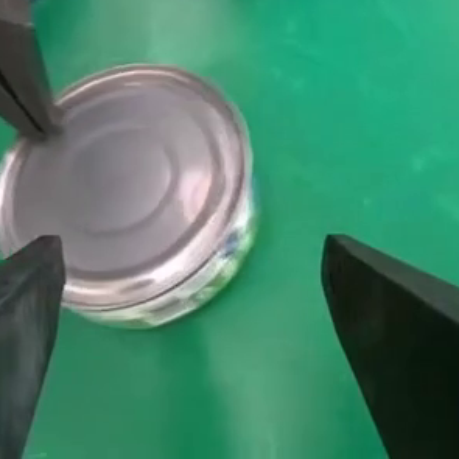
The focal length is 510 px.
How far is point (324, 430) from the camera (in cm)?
14.1
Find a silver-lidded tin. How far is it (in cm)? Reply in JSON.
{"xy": [123, 192], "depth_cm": 15.9}
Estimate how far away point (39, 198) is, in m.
0.167
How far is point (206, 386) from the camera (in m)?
0.154
